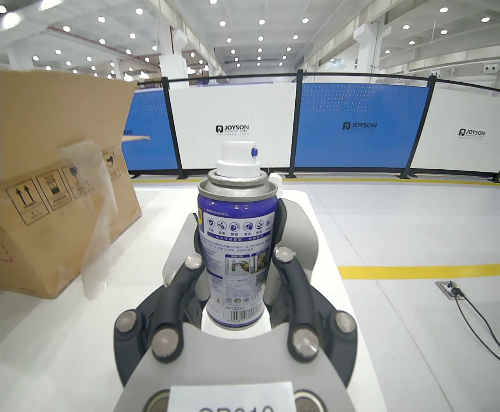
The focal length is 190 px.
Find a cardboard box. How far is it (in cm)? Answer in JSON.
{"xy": [68, 199], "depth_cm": 27.1}
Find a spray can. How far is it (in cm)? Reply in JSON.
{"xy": [236, 198], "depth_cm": 9.6}
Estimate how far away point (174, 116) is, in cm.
226.1
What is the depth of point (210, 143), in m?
2.391
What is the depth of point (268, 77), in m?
2.028
